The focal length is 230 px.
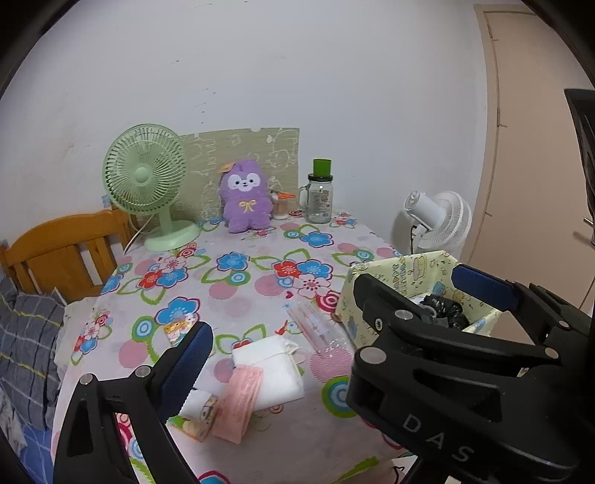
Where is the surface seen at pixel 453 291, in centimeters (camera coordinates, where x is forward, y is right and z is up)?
(31.4, 25.2, -5.2)

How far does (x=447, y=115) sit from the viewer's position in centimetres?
73.6

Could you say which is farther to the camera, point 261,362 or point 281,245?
point 281,245

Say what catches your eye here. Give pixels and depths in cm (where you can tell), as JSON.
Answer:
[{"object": "green desk fan", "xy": [149, 186], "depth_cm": 40.4}, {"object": "pink mask", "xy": [240, 400], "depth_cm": 20.3}, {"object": "purple plush toy", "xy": [245, 199], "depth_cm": 59.4}, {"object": "folded white cloth", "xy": [273, 367], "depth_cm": 24.2}, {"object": "clear plastic package", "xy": [315, 326]}]

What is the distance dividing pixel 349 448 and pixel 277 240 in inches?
19.00

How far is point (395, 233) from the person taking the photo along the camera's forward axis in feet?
3.212

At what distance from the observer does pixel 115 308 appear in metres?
0.329

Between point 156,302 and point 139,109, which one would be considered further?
point 139,109

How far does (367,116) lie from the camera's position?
0.679 meters

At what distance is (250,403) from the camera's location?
20.4 cm

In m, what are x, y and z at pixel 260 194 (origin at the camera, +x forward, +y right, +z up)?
(0.618, -0.109, 0.184)

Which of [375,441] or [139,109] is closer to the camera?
[375,441]

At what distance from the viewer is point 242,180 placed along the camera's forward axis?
60.3cm

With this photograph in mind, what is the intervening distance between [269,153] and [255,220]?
0.770 feet

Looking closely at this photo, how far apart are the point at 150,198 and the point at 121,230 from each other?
0.291 m

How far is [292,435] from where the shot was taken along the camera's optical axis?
190 mm

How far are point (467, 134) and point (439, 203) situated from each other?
515mm

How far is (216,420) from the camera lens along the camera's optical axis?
191 millimetres
